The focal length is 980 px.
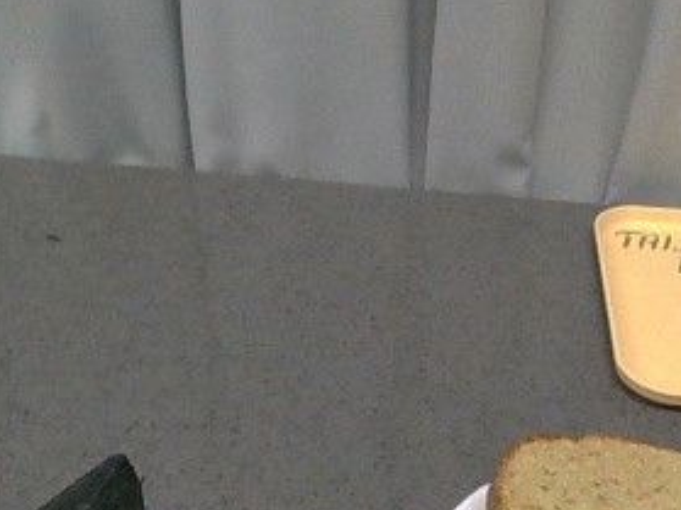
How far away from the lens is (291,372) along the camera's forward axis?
56.5 cm

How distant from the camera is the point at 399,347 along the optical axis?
1.925 feet

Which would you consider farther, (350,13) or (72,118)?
(72,118)

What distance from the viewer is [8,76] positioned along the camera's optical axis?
801 millimetres

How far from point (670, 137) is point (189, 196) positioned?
360 millimetres

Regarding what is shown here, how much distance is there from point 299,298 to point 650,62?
0.291 meters

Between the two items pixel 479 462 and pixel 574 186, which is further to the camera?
pixel 574 186

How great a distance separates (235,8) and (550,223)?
0.904ft

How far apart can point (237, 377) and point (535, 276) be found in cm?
22.1

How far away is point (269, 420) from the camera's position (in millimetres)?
527

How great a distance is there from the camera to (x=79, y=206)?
0.747m

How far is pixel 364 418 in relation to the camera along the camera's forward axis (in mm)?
528

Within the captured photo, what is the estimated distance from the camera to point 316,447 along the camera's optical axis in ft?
1.661

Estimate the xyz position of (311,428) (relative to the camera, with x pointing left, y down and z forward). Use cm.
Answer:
(1.5, 9.2, 52.0)

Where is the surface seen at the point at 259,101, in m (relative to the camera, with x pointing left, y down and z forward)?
(0.059, -0.115, 0.755)

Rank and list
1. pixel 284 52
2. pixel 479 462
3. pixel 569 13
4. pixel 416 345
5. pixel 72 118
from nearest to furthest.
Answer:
pixel 479 462
pixel 416 345
pixel 569 13
pixel 284 52
pixel 72 118

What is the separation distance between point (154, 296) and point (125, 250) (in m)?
0.065

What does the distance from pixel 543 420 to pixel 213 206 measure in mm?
328

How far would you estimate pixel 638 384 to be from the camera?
53.2cm

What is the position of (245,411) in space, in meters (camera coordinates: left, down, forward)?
(0.051, 0.085, 0.534)

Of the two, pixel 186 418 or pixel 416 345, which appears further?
pixel 416 345

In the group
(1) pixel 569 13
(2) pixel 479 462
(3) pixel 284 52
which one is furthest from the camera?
(3) pixel 284 52

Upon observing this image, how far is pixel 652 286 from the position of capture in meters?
0.635
